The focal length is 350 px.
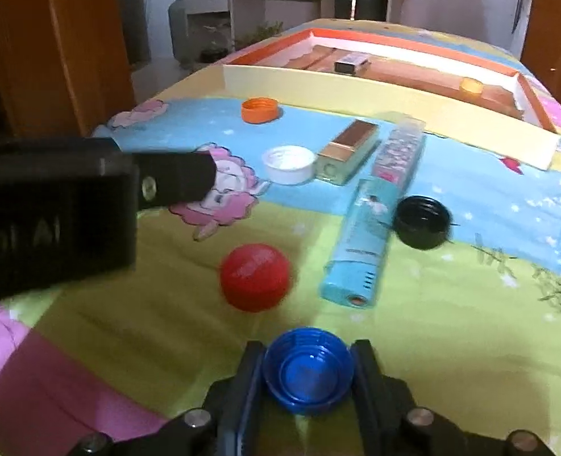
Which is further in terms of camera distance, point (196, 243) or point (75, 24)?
point (75, 24)

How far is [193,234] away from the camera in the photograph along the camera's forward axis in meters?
0.18

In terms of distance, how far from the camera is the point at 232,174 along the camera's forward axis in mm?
219

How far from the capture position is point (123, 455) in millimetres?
61

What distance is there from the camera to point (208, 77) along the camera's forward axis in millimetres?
382

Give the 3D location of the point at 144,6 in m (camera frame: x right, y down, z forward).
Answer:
(-1.161, -1.853, 2.314)

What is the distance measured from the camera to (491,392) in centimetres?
10.5

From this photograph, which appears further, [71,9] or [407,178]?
[71,9]

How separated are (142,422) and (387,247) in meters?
0.13

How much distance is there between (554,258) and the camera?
15.4 cm

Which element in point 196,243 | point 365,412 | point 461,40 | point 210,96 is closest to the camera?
point 365,412

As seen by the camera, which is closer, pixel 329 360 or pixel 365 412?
pixel 365 412

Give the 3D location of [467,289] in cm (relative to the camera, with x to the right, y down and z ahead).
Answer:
(8.6, 2.7, 14.3)

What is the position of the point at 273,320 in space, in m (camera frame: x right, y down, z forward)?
(-0.003, 0.037, 0.139)

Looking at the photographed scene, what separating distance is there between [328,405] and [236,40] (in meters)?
2.04

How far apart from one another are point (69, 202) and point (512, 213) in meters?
0.22

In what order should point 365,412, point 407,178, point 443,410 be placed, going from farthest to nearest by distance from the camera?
point 407,178, point 443,410, point 365,412

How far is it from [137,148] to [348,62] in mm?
248

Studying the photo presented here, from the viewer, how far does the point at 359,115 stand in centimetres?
27.6

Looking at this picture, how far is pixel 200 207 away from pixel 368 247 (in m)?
0.10

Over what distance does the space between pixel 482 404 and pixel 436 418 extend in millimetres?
61

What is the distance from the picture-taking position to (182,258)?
16.8 centimetres

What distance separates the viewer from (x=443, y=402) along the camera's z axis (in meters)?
0.11
